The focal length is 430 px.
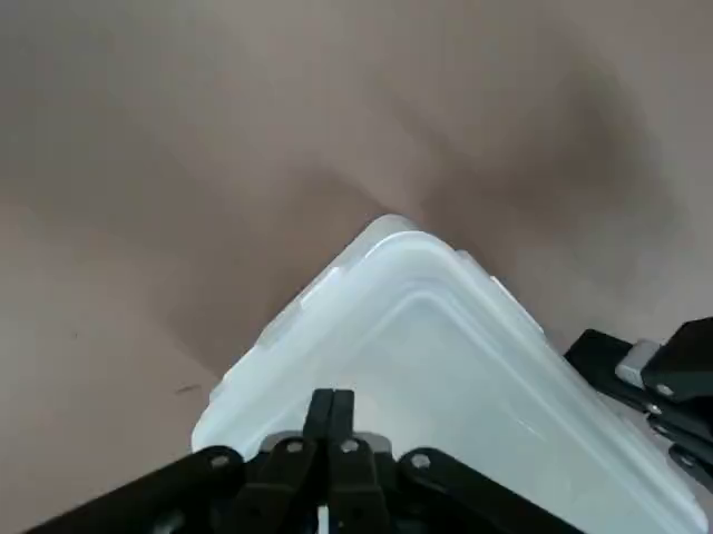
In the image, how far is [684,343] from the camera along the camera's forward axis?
0.542 feet

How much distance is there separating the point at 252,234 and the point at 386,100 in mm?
117

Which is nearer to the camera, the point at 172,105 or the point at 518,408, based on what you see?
the point at 518,408

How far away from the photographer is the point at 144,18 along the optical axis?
0.798 feet

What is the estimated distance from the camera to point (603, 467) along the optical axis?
168mm

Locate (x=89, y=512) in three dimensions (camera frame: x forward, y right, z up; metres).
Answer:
(0.085, -0.054, -0.048)

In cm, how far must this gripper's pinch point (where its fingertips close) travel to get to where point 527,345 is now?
7.8

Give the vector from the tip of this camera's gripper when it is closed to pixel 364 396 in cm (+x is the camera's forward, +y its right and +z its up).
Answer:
(1.0, 1.1, 0.3)

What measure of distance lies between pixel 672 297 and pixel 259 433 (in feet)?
0.936

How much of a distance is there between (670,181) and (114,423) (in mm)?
417

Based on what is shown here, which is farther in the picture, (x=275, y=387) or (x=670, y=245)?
(x=670, y=245)

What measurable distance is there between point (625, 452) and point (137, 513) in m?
0.187

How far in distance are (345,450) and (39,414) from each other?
1.041ft

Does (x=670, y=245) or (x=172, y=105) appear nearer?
(x=172, y=105)

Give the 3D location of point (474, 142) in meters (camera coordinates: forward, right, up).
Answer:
(0.263, 0.071, 0.080)

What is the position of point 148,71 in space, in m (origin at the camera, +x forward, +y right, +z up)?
(0.251, -0.123, 0.118)

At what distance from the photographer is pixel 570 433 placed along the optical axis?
0.163 meters

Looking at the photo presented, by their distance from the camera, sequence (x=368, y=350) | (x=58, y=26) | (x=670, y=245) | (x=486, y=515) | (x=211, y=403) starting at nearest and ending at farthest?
(x=486, y=515), (x=368, y=350), (x=211, y=403), (x=58, y=26), (x=670, y=245)

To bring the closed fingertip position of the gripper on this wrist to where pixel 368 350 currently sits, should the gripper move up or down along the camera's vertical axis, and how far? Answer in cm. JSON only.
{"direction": "up", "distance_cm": 2.3}

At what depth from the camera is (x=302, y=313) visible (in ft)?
0.580

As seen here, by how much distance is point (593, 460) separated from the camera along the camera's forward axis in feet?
0.546

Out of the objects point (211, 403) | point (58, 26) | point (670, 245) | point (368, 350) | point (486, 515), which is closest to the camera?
point (486, 515)

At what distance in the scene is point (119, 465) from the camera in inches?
12.97

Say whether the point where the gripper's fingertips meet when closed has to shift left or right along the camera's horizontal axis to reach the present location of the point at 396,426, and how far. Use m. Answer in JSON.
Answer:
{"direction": "right", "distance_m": 0.023}

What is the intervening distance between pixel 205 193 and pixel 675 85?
0.291 meters

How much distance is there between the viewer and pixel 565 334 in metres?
0.300

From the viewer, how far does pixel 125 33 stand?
0.246 metres
